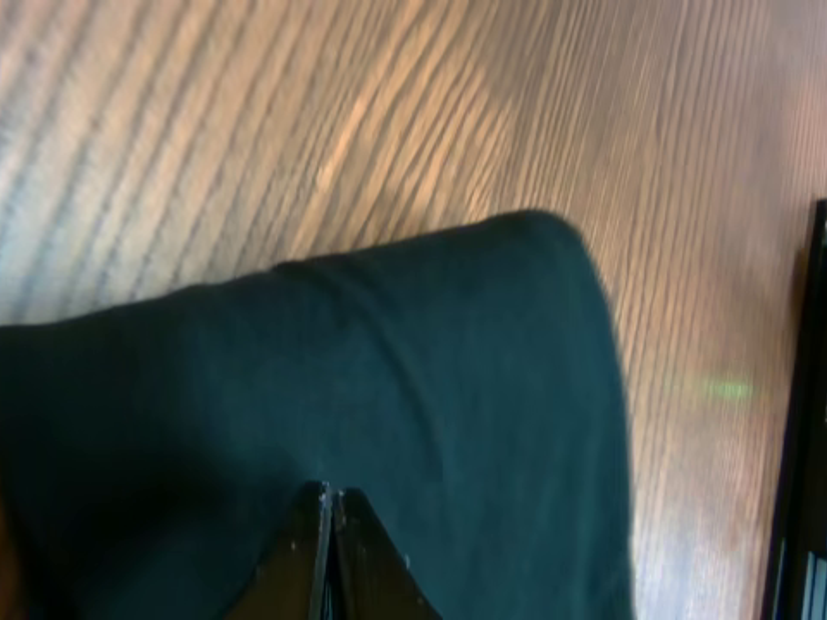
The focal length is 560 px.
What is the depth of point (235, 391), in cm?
12.2
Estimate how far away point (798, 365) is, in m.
0.371
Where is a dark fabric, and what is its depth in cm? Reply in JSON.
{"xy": [395, 371], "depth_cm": 13.7}
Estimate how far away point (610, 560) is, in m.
0.181
